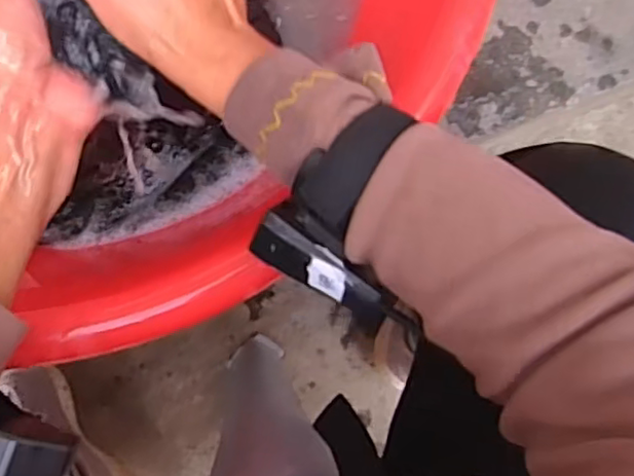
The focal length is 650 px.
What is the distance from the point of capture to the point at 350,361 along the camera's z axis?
0.78 meters

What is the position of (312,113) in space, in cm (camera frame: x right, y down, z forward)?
(-0.2, -5.1, 26.5)

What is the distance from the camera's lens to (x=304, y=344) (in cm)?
77.8

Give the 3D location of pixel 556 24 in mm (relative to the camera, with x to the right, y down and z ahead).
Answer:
(218, -194, 574)

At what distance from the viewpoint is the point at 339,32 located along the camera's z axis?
50.0 cm

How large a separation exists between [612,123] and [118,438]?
0.71m

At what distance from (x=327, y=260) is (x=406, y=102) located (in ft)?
0.41

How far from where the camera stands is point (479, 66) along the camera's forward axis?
0.56 meters

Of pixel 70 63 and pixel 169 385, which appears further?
pixel 169 385

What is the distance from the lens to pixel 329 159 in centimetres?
26.5

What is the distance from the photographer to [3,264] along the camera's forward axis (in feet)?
0.94

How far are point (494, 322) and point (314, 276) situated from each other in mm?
99

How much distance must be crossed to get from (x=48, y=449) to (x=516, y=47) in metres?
0.48

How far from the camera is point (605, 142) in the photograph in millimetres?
822

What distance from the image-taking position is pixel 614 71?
579mm

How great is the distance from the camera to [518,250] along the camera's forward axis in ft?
0.77

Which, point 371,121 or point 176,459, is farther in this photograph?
point 176,459

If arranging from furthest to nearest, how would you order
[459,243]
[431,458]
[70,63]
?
[431,458] → [70,63] → [459,243]

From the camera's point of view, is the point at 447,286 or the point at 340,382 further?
the point at 340,382

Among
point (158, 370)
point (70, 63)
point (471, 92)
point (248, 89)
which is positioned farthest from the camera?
point (158, 370)

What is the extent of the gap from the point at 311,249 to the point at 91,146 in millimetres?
151

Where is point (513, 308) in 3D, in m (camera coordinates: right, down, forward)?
(0.071, 0.025, 0.235)

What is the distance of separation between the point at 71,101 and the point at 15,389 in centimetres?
47.2
